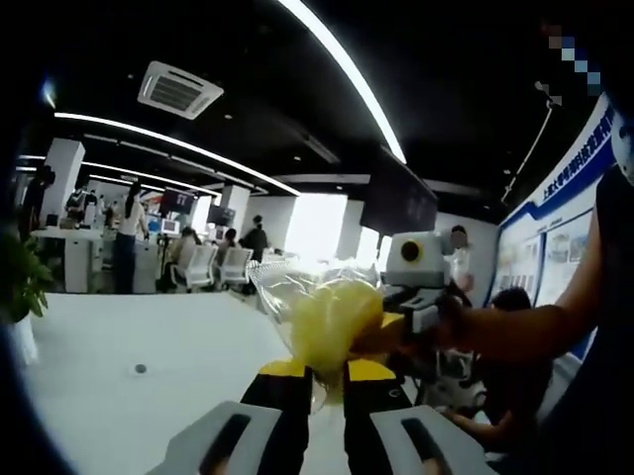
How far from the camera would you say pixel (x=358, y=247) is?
About 4.003 m.
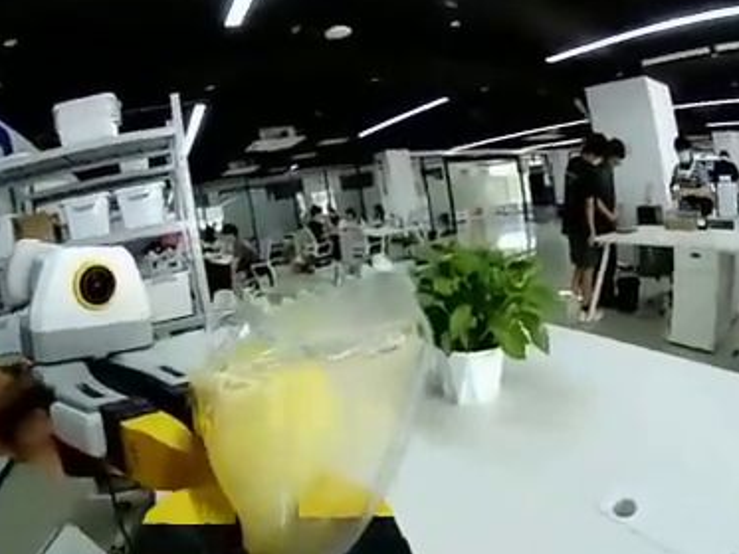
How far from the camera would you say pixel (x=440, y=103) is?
About 5.260 m.
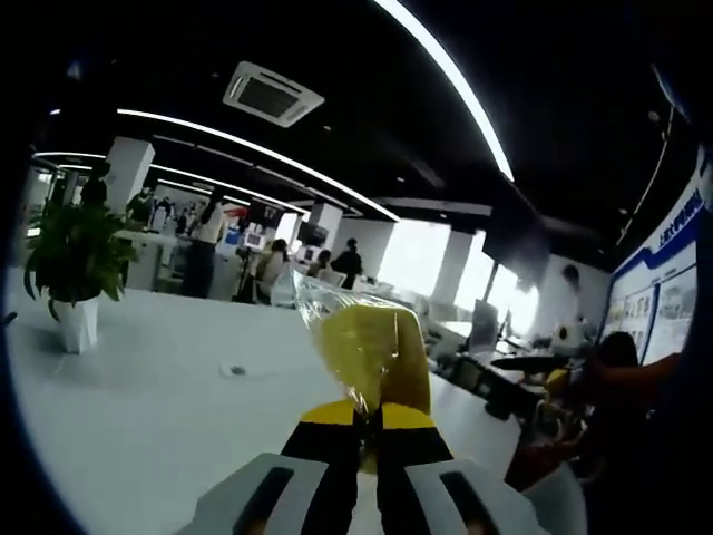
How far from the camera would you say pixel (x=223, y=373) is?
About 0.421 m.
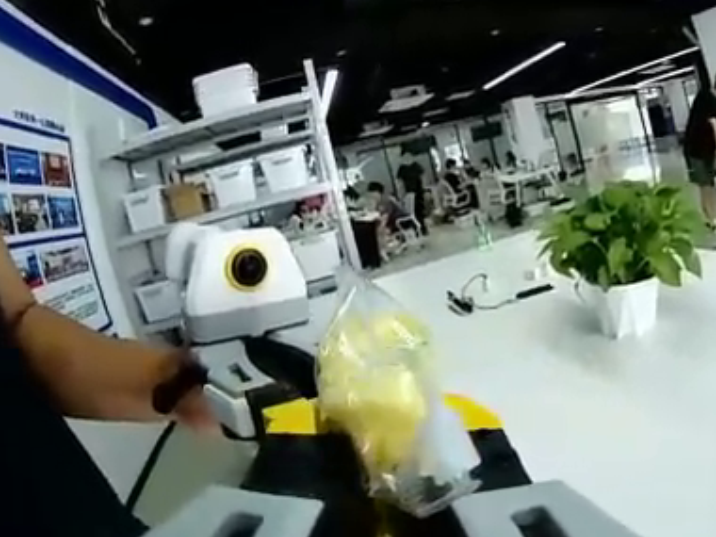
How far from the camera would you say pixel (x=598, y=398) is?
About 0.550 m.
